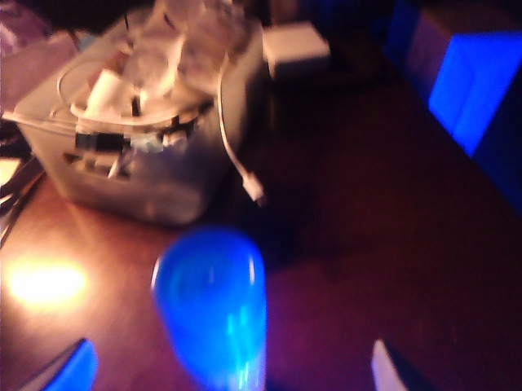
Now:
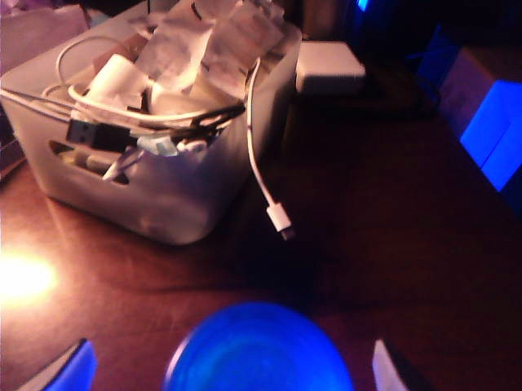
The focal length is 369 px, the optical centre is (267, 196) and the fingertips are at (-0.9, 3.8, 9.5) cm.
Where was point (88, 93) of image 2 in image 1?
[87, 108]
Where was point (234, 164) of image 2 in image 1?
[215, 150]
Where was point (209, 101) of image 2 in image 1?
[189, 100]
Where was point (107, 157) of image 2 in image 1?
[109, 160]
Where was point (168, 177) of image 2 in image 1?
[161, 168]
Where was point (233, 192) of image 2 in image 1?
[221, 174]
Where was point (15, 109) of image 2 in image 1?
[31, 132]
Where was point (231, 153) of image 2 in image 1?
[211, 142]
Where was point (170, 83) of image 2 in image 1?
[153, 90]
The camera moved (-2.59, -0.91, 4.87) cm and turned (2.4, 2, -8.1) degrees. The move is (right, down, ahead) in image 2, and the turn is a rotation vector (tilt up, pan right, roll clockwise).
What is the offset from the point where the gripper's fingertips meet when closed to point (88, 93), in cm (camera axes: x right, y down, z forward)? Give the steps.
Match in image 1: (87, 108)
Lens distortion: small
Without the rotation = (87, 108) rotated by (-2.4, -2, 8.1) degrees = (86, 97)
Disparity in y = 97 - 93 = 4 px, too small to triangulate
Depth by eye: about 27.6 cm
Right of the camera = (x - centre x) * depth / focal length = (88 - 267) * 27.6 / 369 = -13.4 cm
Down from the camera = (y - centre y) * depth / focal length = (93 - 196) * 27.6 / 369 = -7.7 cm
Offset = (right, down, depth) - fingertips = (-13.4, -7.7, 27.6) - (-0.9, 3.8, 9.5) = (-12.5, -11.5, 18.1) cm
Between the fingers? no
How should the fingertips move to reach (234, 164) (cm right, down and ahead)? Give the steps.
Match in image 1: (215, 150)
Lens distortion: small
Without the rotation = (215, 150) rotated by (-2.4, -2, 8.1) degrees = (208, 158)
Disparity in x = 208 - 234 = -26 px
Pixels from centre = 208 - 267 = -59 px
Depth = (focal length * move right - pixels from centre * move ahead) / disparity = (369 * (-2.59) - (-59) * 4.87) / (-26) = (-955.71 - (-287.33)) / (-26) = -668.38 / (-26) = 25.7 cm
Right of the camera = (x - centre x) * depth / focal length = (234 - 267) * 25.7 / 369 = -2.3 cm
Down from the camera = (y - centre y) * depth / focal length = (164 - 196) * 25.7 / 369 = -2.2 cm
Offset = (right, down, depth) - fingertips = (-2.3, -2.2, 25.7) - (-0.9, 3.8, 9.5) = (-1.4, -6.0, 16.2) cm
Between the fingers? no
